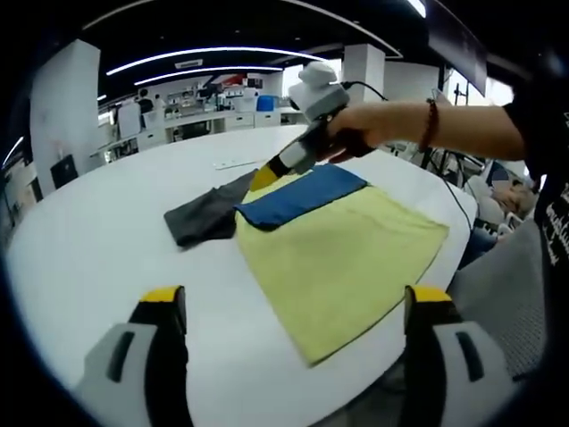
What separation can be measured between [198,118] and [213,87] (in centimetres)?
410.5

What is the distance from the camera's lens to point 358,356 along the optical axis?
0.463 feet

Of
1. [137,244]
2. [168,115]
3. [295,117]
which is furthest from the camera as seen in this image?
[168,115]

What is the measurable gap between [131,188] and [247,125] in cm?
218.6

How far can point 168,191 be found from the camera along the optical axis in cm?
41.7

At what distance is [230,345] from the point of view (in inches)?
6.08

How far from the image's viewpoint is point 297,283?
22.4cm

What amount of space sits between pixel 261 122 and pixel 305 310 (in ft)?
8.57

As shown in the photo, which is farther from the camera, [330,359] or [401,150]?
[401,150]

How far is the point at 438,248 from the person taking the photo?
259 mm

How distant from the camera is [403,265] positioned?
0.24 m

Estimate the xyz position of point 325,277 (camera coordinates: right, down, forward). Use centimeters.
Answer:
(5.3, 8.3, 23.1)

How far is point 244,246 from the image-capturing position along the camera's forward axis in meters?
0.28

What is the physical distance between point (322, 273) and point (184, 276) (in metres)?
0.19

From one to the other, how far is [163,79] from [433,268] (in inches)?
309.75

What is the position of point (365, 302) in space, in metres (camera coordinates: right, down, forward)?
(0.098, 0.110, 0.197)

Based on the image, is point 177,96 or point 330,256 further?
point 177,96

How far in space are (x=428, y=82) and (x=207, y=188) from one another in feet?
18.02

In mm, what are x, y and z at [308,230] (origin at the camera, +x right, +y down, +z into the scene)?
(40, 29, 308)

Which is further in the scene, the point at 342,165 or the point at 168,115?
the point at 168,115

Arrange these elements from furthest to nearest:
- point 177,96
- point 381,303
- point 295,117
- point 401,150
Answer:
point 177,96, point 295,117, point 401,150, point 381,303

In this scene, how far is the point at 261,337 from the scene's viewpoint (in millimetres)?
165

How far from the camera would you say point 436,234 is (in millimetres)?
290
